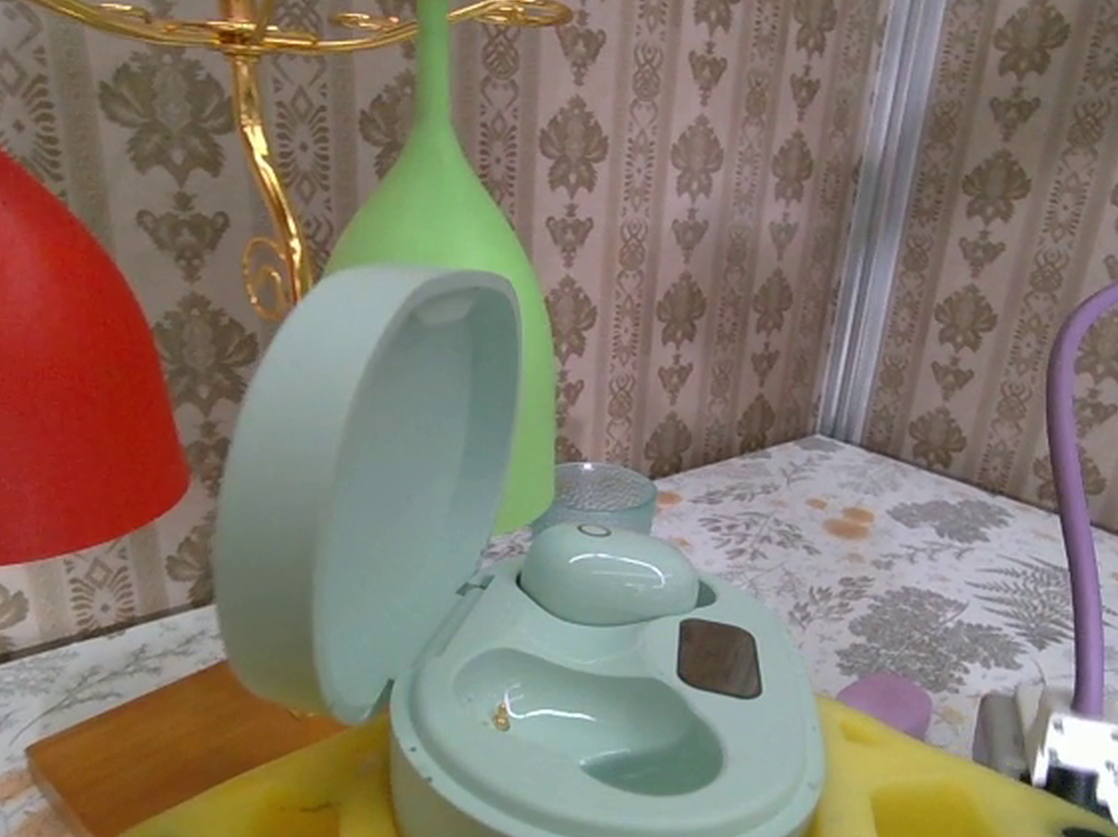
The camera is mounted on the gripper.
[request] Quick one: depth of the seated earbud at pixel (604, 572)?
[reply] 87 millimeters
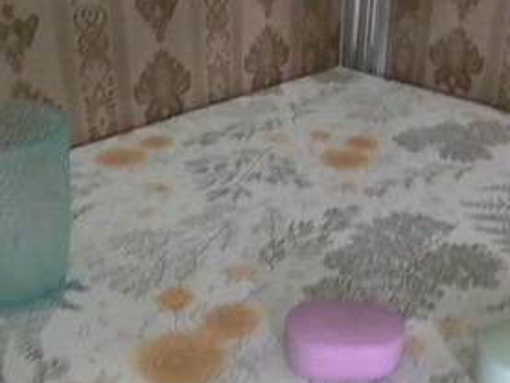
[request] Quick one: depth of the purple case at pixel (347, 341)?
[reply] 338 millimeters
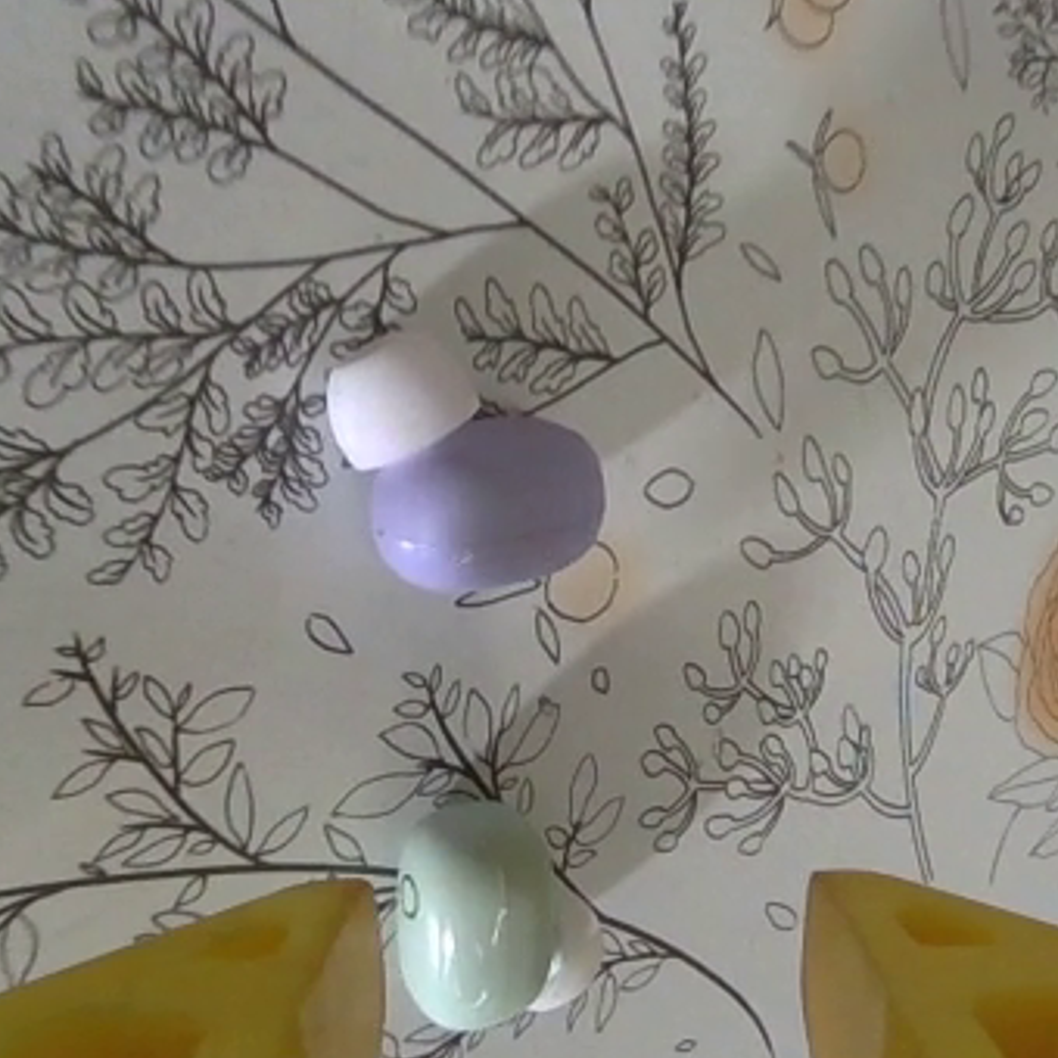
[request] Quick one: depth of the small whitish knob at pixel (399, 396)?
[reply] 99 millimeters
